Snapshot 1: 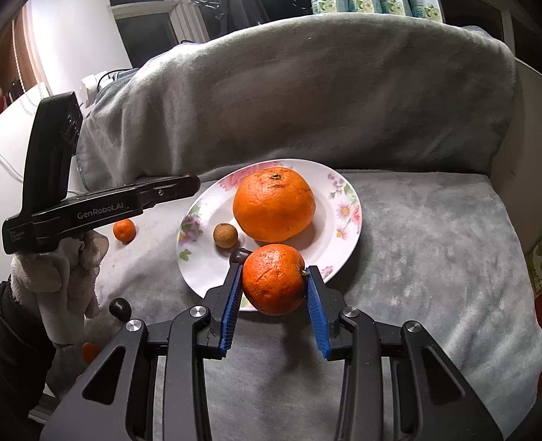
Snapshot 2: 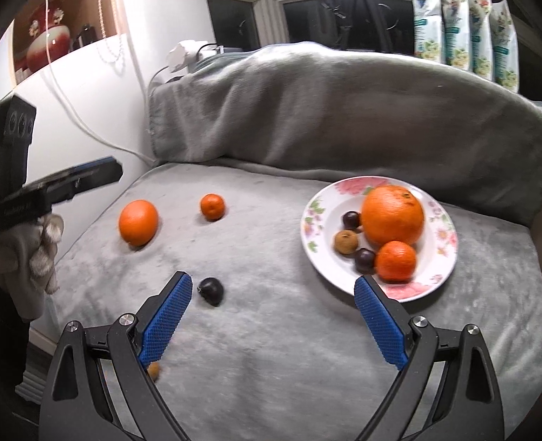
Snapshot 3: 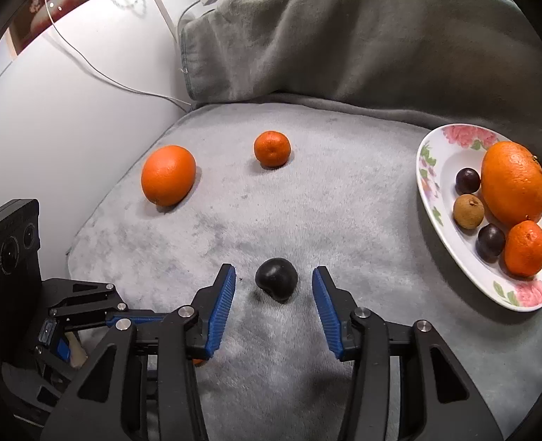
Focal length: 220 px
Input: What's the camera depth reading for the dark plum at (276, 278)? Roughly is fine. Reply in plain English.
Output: About 5 inches from the camera.
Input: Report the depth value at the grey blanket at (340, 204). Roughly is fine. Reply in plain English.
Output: Depth: 7 inches.
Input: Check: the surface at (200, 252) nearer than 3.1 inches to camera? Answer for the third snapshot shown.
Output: no
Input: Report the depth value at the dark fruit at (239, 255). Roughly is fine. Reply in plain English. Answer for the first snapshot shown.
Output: Around 7 inches.
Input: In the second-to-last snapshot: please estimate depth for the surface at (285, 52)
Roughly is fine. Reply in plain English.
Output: I'd say 9 inches.
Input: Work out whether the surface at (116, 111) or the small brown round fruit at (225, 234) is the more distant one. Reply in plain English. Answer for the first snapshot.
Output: It would be the surface at (116, 111).
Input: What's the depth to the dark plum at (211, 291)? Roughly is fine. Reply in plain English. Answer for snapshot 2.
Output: It's 8 inches away.
